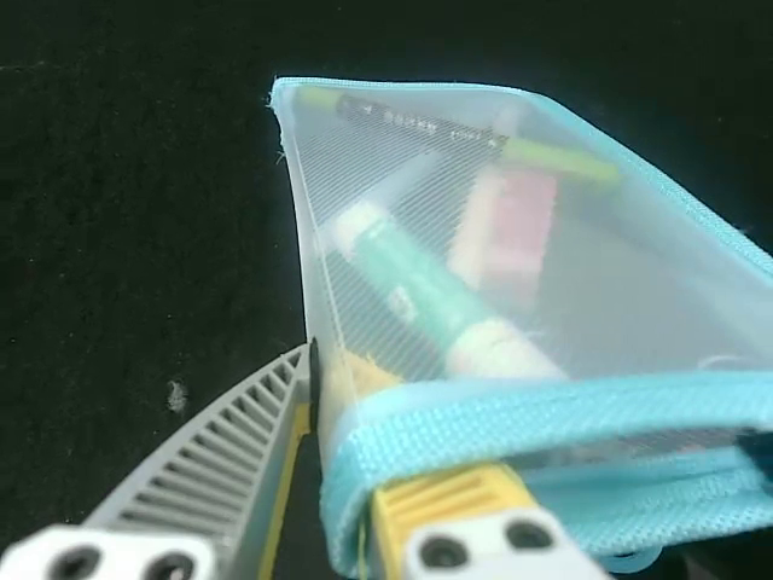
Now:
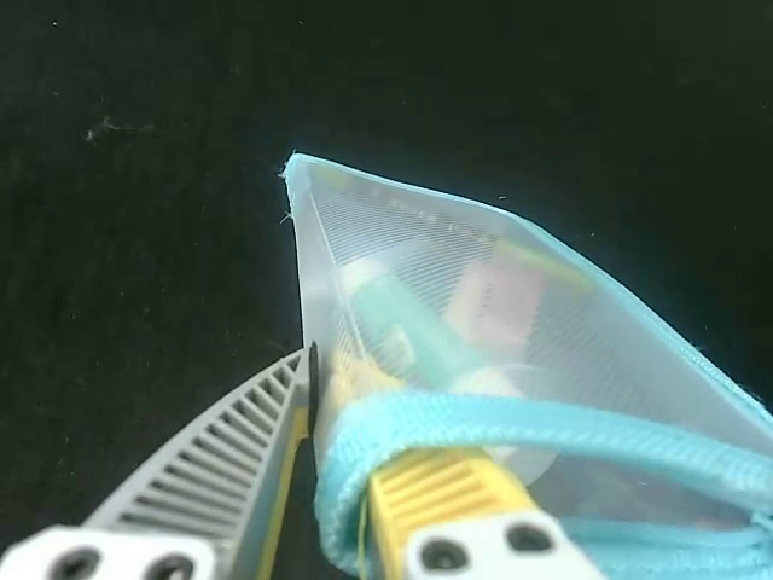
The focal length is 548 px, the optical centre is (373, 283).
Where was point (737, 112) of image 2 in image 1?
out of view
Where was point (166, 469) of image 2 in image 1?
on the gripper
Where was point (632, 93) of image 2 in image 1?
out of view
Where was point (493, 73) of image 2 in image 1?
out of view
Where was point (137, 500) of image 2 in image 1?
on the gripper
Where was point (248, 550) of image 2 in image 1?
on the gripper
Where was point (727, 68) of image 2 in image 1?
out of view
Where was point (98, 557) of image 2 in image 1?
on the gripper
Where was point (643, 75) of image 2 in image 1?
out of view
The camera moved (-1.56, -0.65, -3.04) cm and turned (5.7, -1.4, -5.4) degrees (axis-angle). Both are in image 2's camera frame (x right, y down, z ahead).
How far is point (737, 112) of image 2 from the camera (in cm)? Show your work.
Match in image 1: out of view, so can't triangulate
Depth by eye ~ 36.0 cm
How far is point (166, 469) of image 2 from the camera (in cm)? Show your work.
Match in image 1: it moves with the camera, so can't triangulate
Depth by eye ~ 9.5 cm
